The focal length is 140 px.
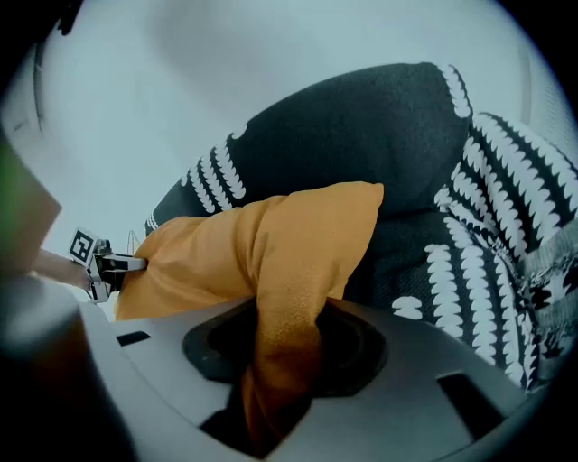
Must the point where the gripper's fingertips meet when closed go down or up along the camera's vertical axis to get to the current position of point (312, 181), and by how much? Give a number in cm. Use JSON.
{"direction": "up", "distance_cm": 14.8}

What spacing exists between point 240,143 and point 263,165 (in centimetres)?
7.5

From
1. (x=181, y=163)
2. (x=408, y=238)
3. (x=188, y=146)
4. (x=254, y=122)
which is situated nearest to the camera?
(x=408, y=238)

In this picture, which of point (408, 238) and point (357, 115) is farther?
point (408, 238)

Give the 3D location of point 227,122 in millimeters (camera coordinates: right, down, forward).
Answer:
(-153, -272, 283)

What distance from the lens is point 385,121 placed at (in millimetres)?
172

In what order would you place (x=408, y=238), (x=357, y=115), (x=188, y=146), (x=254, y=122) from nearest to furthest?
(x=357, y=115)
(x=408, y=238)
(x=254, y=122)
(x=188, y=146)

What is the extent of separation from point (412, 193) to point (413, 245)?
0.11 meters

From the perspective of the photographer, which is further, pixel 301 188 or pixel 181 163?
pixel 181 163

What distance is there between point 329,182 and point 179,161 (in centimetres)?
49.9

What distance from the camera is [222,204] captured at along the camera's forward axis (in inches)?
14.54

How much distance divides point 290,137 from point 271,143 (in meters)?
0.04

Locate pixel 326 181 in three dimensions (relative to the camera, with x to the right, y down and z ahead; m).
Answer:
(0.080, -0.093, 0.262)

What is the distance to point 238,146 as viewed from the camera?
10.68 inches

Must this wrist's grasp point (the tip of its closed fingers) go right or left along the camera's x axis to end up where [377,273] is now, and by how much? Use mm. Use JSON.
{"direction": "right", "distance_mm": 164}

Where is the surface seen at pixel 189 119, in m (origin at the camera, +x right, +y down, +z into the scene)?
(-0.275, -0.306, 0.274)

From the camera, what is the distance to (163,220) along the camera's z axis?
53.5 centimetres

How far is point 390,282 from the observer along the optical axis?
183mm

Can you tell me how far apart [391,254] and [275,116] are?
0.35m

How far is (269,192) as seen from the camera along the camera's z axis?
0.31 metres

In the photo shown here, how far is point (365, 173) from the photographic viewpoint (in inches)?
9.16

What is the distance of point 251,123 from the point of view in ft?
0.82

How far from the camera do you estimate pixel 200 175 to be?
34.2cm

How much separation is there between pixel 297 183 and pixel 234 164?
158 mm

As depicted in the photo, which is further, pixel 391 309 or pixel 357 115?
pixel 357 115

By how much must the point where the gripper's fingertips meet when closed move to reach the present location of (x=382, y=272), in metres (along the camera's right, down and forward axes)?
(0.172, 0.024, 0.095)

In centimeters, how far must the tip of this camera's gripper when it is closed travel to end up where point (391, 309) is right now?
18.5
